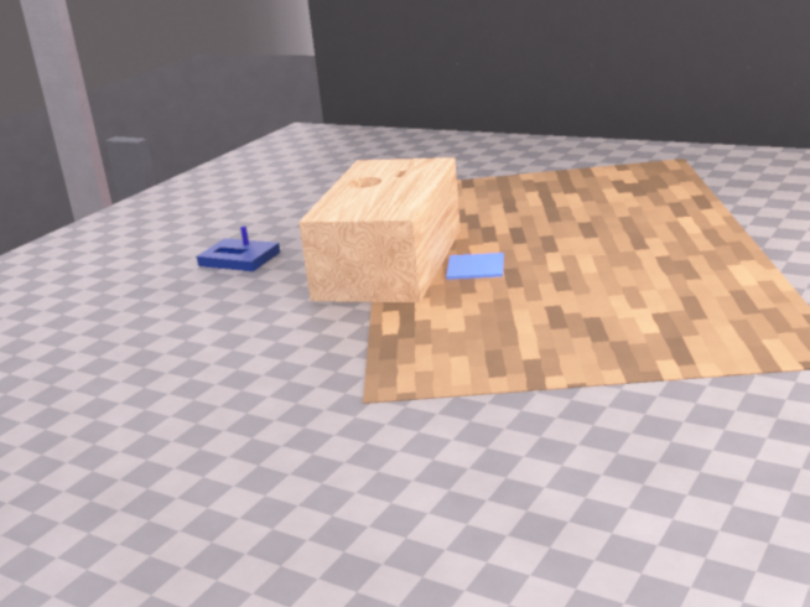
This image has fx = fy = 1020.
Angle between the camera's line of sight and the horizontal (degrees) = 24
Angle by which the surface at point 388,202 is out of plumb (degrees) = 90
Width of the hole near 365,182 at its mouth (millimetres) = 32
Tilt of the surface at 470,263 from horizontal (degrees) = 0
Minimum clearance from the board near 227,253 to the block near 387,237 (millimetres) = 72
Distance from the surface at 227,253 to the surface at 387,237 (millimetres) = 231
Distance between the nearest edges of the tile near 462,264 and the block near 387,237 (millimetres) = 5
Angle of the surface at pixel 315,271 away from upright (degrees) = 0
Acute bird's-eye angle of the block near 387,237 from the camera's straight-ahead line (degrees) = 16
